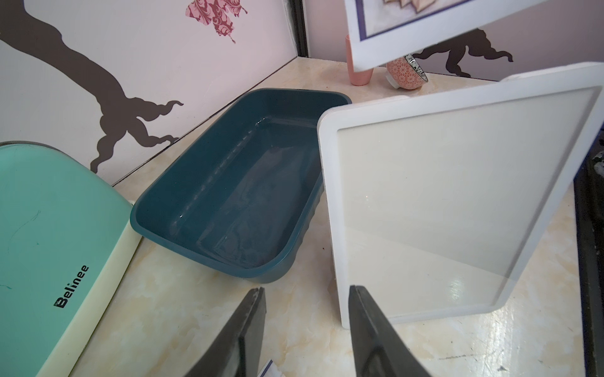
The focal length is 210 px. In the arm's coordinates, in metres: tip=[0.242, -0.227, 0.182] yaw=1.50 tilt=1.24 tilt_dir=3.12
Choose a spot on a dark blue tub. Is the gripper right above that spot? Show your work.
Dark blue tub: at (227, 207)
Spot straight below the gripper: (331, 355)
Offset right in the image ≈ -0.159 m
Offset up in the image ≈ 0.191 m
Image right, in the arm's axes = (cos(yaw), sin(yaw)) = (cos(1.50), sin(1.50)) = (0.071, 0.997)
Image up, in the arm's axes = (-sin(yaw), cos(yaw)) = (-0.997, 0.071)
Move = offset right × image right + offset up × image up = -0.159 × (0.071, 0.997) + 0.191 × (-0.997, 0.071) = (-0.202, -0.145) m
New position = tip + move = (0.242, -0.227) + (-0.202, -0.145) = (0.040, -0.372) m
Length of the move = √((-0.202)² + (-0.145)²) = 0.249 m
Lined up (within 0.02 m)? 0.249 ≥ 0.02, so no
